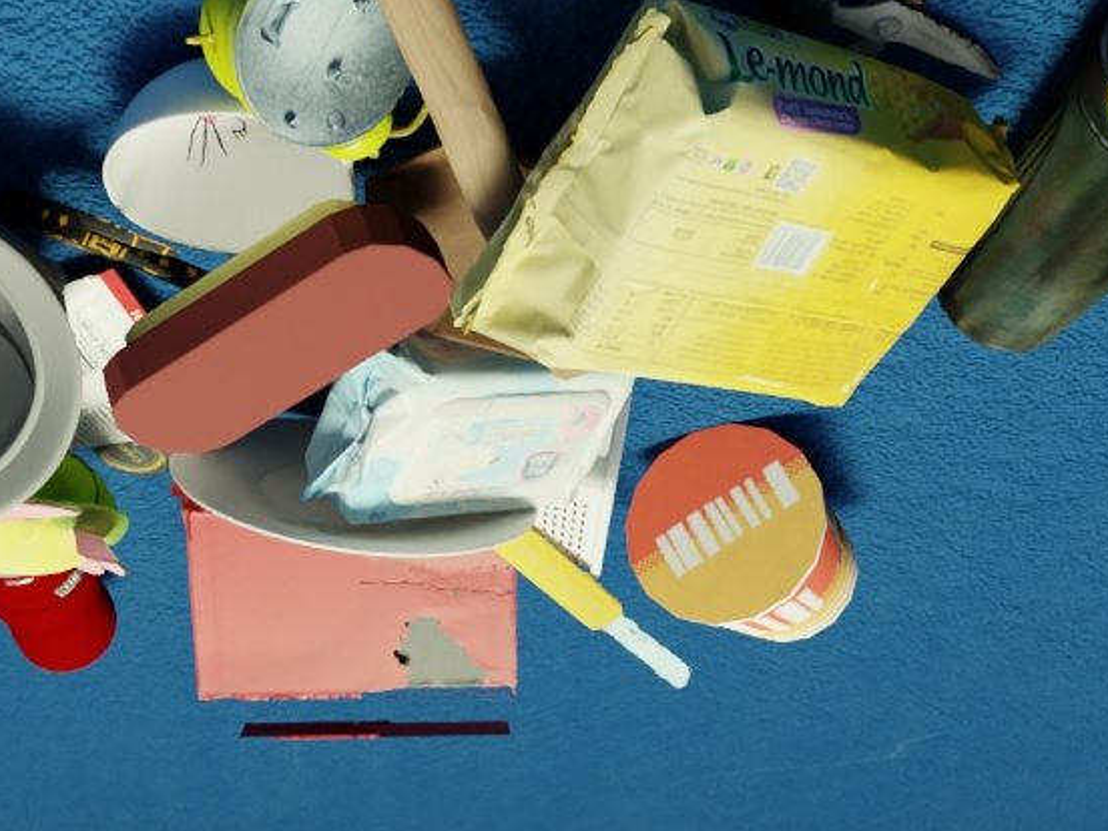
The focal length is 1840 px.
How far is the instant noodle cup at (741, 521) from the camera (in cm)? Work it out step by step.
Endpoints: (626, 550), (853, 551)
Actual size ≈ 14.3 cm
Apparent size = sqrt((853 - 626)^2 + (551 - 550)^2) = 227 px
Distance = focal length * actual size / apparent size = 1840 * 14.3 / 227 = 115.9 cm
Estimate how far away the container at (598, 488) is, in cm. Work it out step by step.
Endpoints: (629, 385), (595, 576)
Actual size ≈ 11.8 cm
Apparent size = sqrt((629 - 595)^2 + (576 - 385)^2) = 194 px
Distance = focal length * actual size / apparent size = 1840 * 11.8 / 194 = 111.9 cm
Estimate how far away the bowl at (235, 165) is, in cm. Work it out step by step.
Endpoints: (165, 72), (350, 200)
Actual size ≈ 10.3 cm
Apparent size = sqrt((350 - 165)^2 + (200 - 72)^2) = 225 px
Distance = focal length * actual size / apparent size = 1840 * 10.3 / 225 = 84.2 cm
